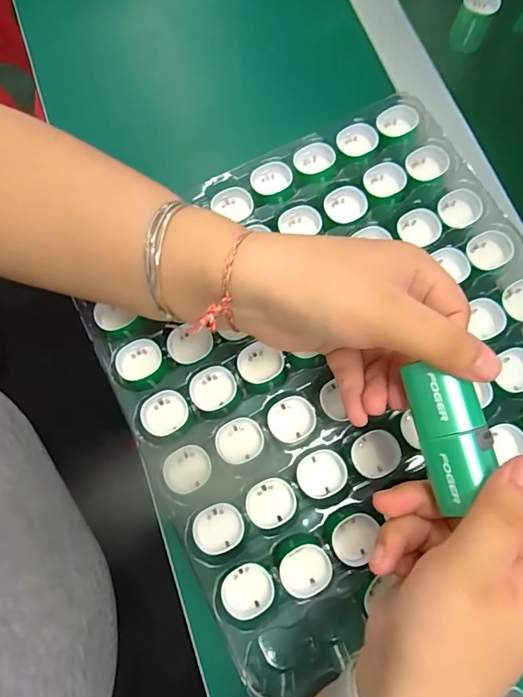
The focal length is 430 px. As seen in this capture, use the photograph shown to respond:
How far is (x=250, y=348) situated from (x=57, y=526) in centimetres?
15.4

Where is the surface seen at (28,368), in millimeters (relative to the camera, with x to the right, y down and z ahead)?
(-290, 26, 544)

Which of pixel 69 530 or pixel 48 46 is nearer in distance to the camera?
pixel 69 530

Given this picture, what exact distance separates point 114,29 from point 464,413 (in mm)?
475

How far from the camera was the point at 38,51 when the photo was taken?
0.459 meters

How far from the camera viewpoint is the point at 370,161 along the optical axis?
33.2 cm

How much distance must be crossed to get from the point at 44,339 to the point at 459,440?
1.617 feet

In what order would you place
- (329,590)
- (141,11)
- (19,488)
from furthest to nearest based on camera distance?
(141,11), (329,590), (19,488)

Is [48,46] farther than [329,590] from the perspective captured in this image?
Yes

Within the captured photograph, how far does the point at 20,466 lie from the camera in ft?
0.732

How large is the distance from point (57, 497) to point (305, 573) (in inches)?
6.00

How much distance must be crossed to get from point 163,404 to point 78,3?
16.35 inches

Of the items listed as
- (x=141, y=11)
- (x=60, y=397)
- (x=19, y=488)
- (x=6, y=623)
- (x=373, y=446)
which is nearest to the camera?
(x=6, y=623)

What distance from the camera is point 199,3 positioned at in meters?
0.426

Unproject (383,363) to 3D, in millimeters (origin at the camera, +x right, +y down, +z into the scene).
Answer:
(69, 9, 242)

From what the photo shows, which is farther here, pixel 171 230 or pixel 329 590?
pixel 329 590

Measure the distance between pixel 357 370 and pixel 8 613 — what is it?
0.645 feet

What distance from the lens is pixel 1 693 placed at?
6.42 inches

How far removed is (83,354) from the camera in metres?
0.551

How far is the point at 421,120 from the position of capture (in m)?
0.338

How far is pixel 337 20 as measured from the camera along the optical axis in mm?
411

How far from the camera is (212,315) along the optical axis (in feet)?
0.674

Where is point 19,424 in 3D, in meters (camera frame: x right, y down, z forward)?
(-0.136, 0.043, 0.244)
